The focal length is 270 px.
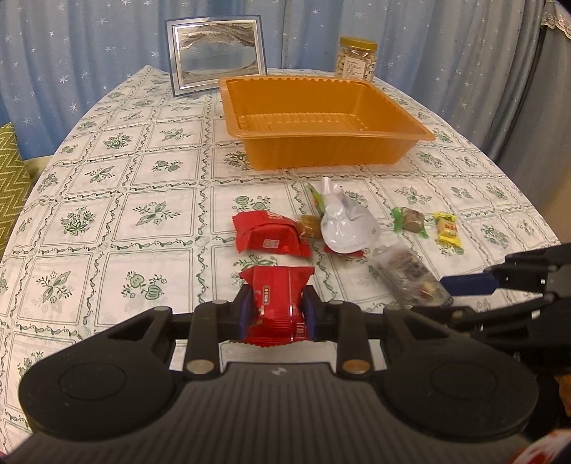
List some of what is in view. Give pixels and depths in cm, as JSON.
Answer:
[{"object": "crinkly red foil snack packet", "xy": [276, 303], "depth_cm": 13.6}]

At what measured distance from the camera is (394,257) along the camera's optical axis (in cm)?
21.2

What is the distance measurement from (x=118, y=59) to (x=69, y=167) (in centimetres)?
55.0

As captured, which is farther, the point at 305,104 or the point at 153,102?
the point at 153,102

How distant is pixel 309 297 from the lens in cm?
12.2

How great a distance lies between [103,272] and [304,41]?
846 mm

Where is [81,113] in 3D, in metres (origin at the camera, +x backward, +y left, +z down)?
(-0.663, 0.673, -0.385)

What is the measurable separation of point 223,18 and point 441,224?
0.554m

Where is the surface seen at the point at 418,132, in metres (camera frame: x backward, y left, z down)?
(-0.318, -0.195, -0.130)

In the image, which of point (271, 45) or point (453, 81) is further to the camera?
point (453, 81)

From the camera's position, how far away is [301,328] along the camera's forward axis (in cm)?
13.0

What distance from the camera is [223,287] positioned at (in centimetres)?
20.0

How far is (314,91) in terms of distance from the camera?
1.349 ft

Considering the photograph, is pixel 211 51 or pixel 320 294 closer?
pixel 320 294

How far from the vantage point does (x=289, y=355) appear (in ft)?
0.545

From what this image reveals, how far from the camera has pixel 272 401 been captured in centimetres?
4.9

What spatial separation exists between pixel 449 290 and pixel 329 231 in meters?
0.115

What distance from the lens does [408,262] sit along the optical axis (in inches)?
8.07
